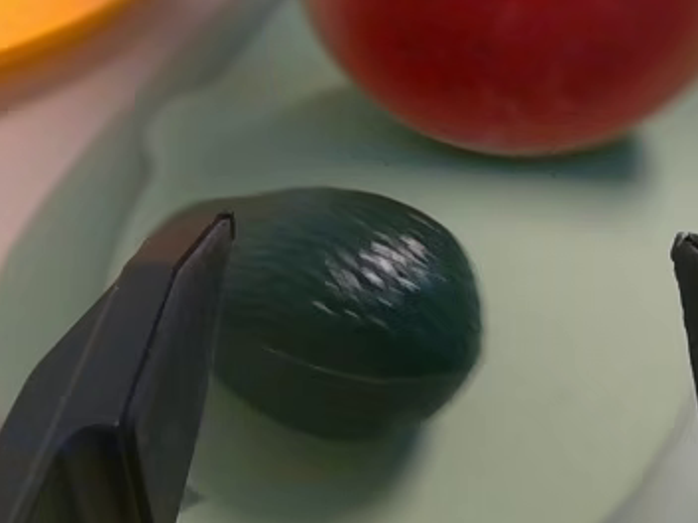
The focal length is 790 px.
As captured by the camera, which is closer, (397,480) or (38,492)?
(38,492)

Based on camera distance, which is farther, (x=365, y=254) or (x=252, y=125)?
(x=252, y=125)

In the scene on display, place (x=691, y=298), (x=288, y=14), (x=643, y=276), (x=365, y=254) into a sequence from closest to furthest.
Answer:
(x=691, y=298)
(x=365, y=254)
(x=643, y=276)
(x=288, y=14)

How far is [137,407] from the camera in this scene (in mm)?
84

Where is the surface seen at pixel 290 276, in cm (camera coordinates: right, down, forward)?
(-1.2, 0.3, 17.1)

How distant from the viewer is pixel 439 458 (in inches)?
8.24

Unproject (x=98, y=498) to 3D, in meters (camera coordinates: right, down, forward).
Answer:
(-0.026, 0.025, 0.085)

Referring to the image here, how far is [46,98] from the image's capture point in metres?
0.287

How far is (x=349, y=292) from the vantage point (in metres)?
0.168

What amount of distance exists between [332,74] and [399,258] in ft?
0.440

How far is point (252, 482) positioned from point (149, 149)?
0.122 metres

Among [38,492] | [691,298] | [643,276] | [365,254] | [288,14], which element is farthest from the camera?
[288,14]

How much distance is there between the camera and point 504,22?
0.193m

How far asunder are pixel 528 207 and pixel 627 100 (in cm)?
4.9

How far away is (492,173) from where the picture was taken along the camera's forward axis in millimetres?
258

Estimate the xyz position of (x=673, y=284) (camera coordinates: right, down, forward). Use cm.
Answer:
(9.7, 0.7, 23.2)

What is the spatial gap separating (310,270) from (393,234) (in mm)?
20

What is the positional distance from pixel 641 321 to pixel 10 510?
7.57 inches

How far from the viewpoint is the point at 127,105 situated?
283 mm

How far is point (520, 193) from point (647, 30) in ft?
0.232

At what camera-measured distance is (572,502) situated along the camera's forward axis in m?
0.201

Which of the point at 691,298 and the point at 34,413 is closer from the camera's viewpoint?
the point at 34,413

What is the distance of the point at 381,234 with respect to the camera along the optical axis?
0.573 ft
